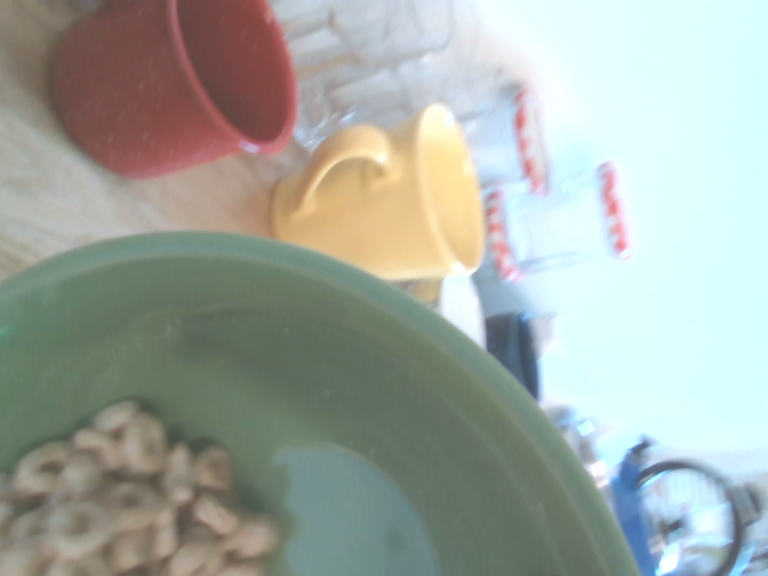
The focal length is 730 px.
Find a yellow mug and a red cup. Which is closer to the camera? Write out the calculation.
Yellow mug: at (384, 204), depth ≈ 38.6 cm
Red cup: at (168, 83), depth ≈ 29.5 cm
Depths: 29.5 < 38.6
Closer: red cup
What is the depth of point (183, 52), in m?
0.294
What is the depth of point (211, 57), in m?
0.356
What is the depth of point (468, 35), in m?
0.489
